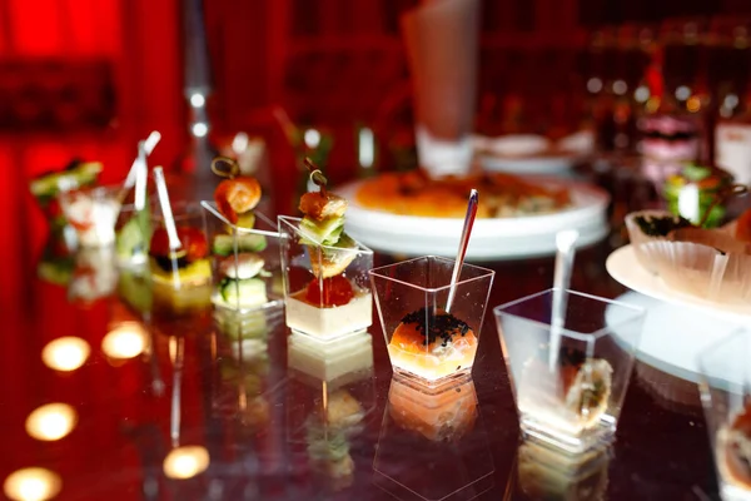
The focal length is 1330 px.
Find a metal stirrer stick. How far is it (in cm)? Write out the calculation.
Position in the image: (561, 289)
Endpoints: (552, 370), (567, 229)
Size in the image = √((567 - 552)² + (370 - 229)²) = 142 px
Physical size ≈ 5.7 cm
Distance from the camera = focal length · physical size / size in the image = 1330 · 5.7 / 142 = 53.4 cm
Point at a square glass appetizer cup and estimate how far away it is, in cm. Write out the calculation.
Position in the image: (568, 365)
Endpoints: (562, 289), (576, 452)
Size in the image = √((576 - 562)² + (452 - 289)²) = 164 px
Physical size ≈ 6.5 cm
Distance from the camera = focal length · physical size / size in the image = 1330 · 6.5 / 164 = 52.7 cm
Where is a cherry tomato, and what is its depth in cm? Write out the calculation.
Position in the image: (185, 238)
Endpoints: (152, 241), (208, 244)
Size in the image = √((208 - 152)² + (244 - 241)²) = 56 px
Physical size ≈ 3.2 cm
Distance from the camera = focal length · physical size / size in the image = 1330 · 3.2 / 56 = 76.0 cm
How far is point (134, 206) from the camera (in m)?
0.786
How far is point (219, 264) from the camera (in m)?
0.702
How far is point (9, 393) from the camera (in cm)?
59.6
